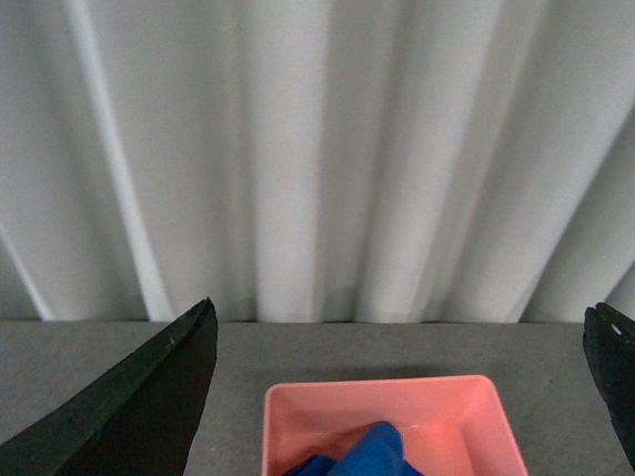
### what's the forward distance to the blue towel at (375, 454) from the fingertips along the gripper's pointing direction
Use m.
Ignoring sideways offset, the blue towel at (375, 454) is ahead of the fingertips along the approach axis by 0.197 metres.

### wrist cam: the blue towel at (375, 454) above or below the jaws' center line, how far
Use m.
Aligning the fingers with the blue towel at (375, 454), as seen in the wrist camera, takes a vertical move of 0.377 metres down.

